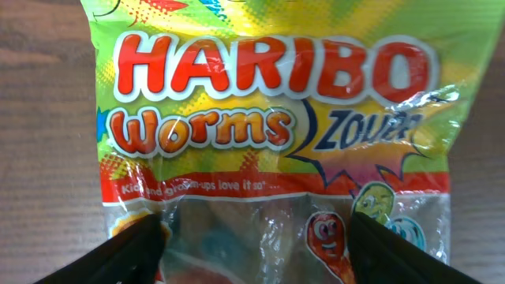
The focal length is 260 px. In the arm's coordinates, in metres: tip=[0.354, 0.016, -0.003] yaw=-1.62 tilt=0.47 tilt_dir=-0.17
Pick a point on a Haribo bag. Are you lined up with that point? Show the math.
Haribo bag: at (282, 105)
Spot straight below the gripper: (249, 234)
Gap right in the picture ≈ 0.011 m
Gap up in the picture ≈ 0.048 m
Picture right, in the arm's axes = (cos(yaw), sin(yaw)) = (cos(-1.62), sin(-1.62)) = (-0.049, -0.999)
Picture up, in the arm's axes = (-sin(yaw), cos(yaw)) = (0.999, -0.049)
Move = gap right * picture right + gap up * picture up = 0.011 * (-0.049, -0.999) + 0.048 * (0.999, -0.049) = (0.047, -0.013) m
Target = tip + move = (0.354, 0.016) + (0.047, -0.013) = (0.401, 0.003) m
Length of the move = sqrt(0.047^2 + (-0.013)^2) = 0.049 m
Lined up (within 0.02 m)? 0.049 >= 0.02, so no
